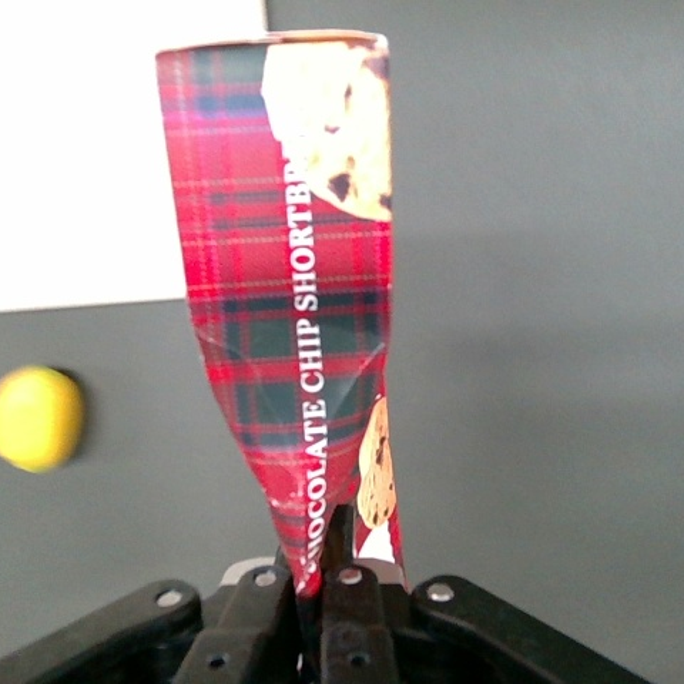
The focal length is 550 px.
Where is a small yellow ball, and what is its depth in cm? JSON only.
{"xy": [34, 419], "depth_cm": 42.1}
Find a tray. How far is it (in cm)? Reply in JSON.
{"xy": [40, 158], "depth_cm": 39.3}
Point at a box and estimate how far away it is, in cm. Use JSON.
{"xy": [302, 299], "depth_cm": 10.1}
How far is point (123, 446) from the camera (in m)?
0.446
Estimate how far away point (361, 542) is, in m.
0.139
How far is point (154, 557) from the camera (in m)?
0.471
